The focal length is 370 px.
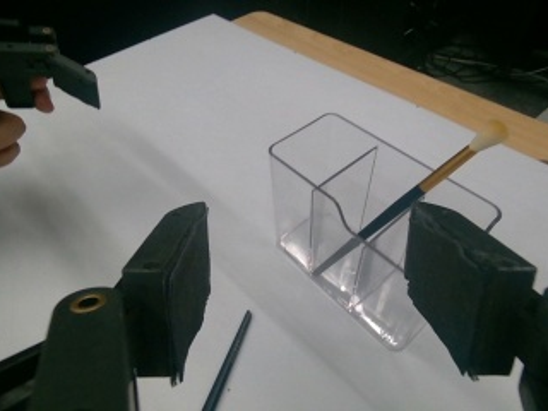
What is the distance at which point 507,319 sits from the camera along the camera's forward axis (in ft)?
0.224

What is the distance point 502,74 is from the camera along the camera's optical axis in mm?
1697

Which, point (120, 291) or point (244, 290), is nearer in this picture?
point (120, 291)

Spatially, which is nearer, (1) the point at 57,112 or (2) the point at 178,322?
(2) the point at 178,322

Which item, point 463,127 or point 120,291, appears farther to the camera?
point 463,127

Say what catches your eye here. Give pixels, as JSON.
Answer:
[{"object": "clear two-compartment holder", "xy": [375, 216]}]

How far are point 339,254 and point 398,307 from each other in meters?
0.045

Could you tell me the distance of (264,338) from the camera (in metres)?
0.258

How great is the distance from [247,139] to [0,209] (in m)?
0.248

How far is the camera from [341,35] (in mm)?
1649

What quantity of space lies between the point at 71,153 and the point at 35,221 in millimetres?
96

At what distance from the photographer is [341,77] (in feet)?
1.569

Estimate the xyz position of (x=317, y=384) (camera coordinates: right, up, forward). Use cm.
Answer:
(2.8, -11.4, 23.7)

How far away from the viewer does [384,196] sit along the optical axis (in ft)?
0.854

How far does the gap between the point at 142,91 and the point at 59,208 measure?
7.92 inches

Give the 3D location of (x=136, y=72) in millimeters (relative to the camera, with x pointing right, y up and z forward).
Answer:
(-190, 183, 510)

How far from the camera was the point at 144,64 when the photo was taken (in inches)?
20.72

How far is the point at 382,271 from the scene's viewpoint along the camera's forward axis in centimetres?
20.2
